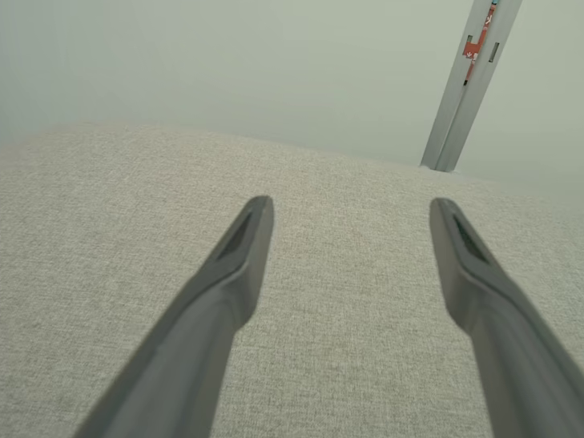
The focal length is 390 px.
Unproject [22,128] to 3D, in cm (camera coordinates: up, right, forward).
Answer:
(18.9, -55.4, 84.2)

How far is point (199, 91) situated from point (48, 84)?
0.30m

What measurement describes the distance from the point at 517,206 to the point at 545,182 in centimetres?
46.2

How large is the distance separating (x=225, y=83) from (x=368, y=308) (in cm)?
59.5

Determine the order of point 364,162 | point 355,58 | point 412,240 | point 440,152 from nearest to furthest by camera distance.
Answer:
point 412,240 < point 364,162 < point 355,58 < point 440,152

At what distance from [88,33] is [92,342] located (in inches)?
26.93

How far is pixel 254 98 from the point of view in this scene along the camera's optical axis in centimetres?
74.2

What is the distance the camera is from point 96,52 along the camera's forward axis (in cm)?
73.2

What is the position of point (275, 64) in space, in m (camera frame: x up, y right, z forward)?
(0.284, -0.030, 0.702)

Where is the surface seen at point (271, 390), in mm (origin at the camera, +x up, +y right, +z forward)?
(-90, -10, 214)

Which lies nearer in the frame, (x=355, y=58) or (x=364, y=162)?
(x=364, y=162)

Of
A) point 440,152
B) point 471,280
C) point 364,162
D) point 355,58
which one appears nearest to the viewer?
point 471,280

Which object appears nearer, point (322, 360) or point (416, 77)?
point (322, 360)

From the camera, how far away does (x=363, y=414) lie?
20.8 cm

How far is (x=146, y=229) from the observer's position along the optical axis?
12.00 inches

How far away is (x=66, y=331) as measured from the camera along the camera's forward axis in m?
0.23

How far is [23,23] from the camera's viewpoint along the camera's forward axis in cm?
71.9

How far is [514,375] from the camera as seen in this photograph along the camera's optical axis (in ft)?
0.20

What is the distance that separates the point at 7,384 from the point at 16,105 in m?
0.80

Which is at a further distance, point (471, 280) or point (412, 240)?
point (412, 240)

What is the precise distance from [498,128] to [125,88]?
728 millimetres

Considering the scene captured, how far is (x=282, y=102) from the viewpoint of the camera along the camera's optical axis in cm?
73.9

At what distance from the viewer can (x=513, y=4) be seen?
0.59m
